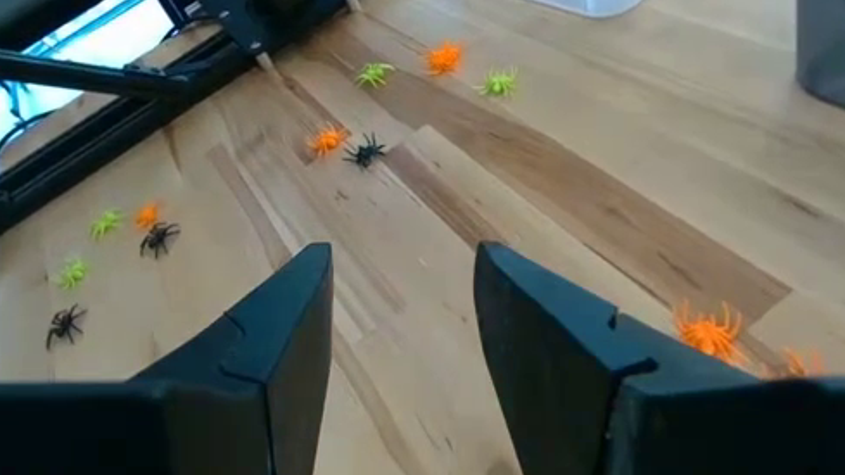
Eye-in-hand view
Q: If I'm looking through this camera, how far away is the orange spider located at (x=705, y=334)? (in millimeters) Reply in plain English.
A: I'd estimate 245 millimeters.
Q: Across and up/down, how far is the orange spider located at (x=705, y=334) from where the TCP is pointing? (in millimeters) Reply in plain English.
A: Adjust 143 millimeters to the right and 99 millimeters down.
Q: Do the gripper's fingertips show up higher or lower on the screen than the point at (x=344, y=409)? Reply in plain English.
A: In the image, the gripper's fingertips appear higher than the point at (x=344, y=409).
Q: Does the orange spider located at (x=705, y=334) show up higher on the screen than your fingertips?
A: No.
